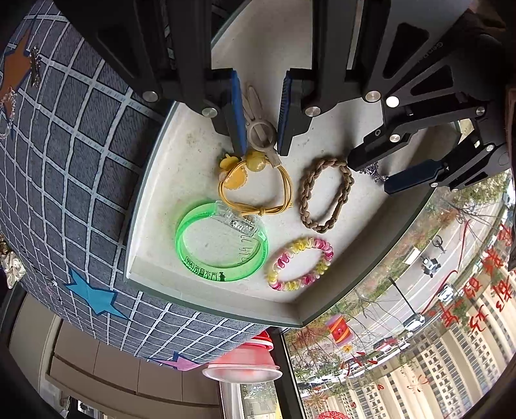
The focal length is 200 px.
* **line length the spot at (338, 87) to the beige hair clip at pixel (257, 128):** 69 millimeters
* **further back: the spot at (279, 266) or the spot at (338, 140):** The spot at (279, 266)
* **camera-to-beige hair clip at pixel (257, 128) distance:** 122 millimeters
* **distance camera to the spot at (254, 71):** 109 millimeters
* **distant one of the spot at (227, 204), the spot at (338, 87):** The spot at (227, 204)
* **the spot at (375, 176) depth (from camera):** 157 millimeters
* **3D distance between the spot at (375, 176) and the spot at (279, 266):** 120 millimeters
